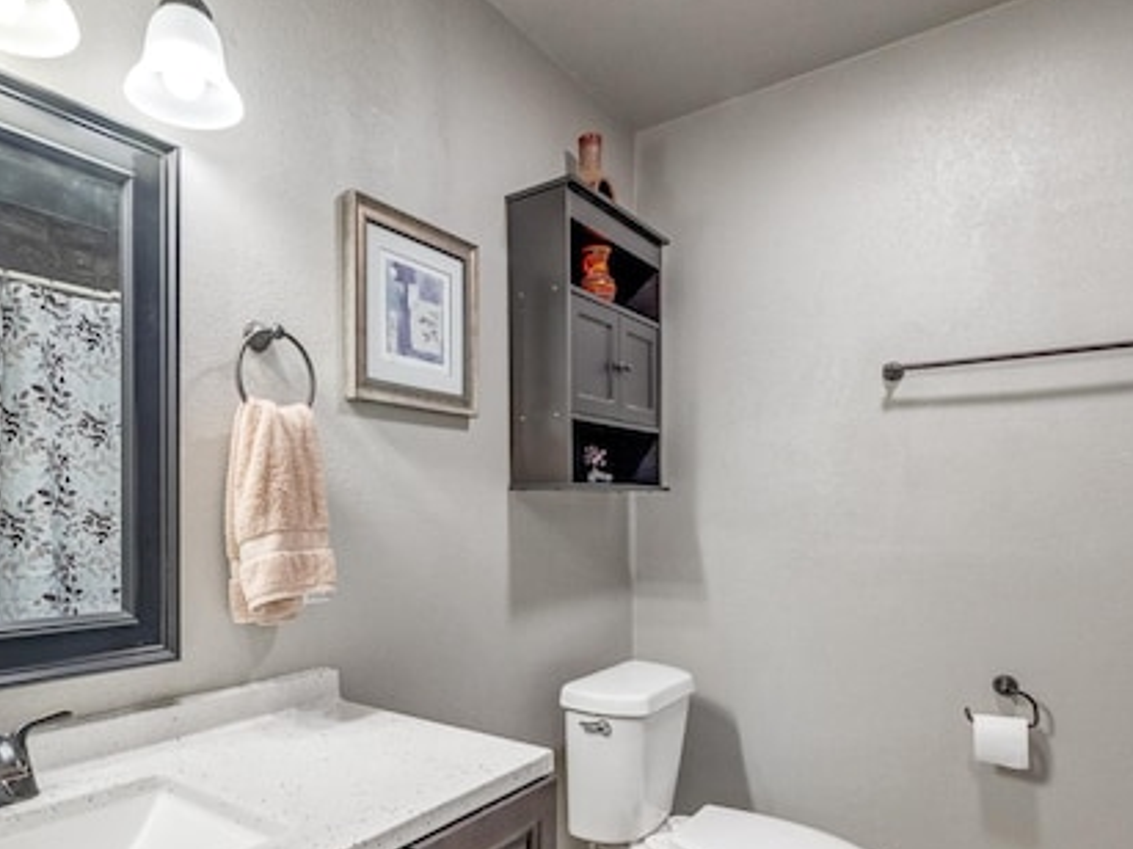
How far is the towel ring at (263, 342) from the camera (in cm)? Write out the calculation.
Edges: (249, 323), (248, 398)
True span ≈ 12.9 cm
Span in the image = sqrt((249 - 248)^2 + (398 - 323)^2) = 75 px
Focal length ≈ 740 px
Depth = focal length * true span / span in the image = 740 * 12.9 / 75 = 127.3 cm
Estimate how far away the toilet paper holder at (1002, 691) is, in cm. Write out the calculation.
Edges: (963, 709), (1042, 719)
True span ≈ 19.0 cm
Span in the image = sqrt((1042 - 963)^2 + (719 - 709)^2) = 80 px
Depth = focal length * true span / span in the image = 740 * 19.0 / 80 = 175.8 cm
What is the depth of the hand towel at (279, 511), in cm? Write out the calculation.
Edges: (260, 398), (278, 622)
True span ≈ 36.2 cm
Span in the image = sqrt((278 - 260)^2 + (622 - 398)^2) = 225 px
Depth = focal length * true span / span in the image = 740 * 36.2 / 225 = 119.1 cm
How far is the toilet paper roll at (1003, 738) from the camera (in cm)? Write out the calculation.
Edges: (972, 742), (1030, 742)
True span ≈ 13.4 cm
Span in the image = 1030 - 972 = 58 px
Depth = focal length * true span / span in the image = 740 * 13.4 / 58 = 171.0 cm
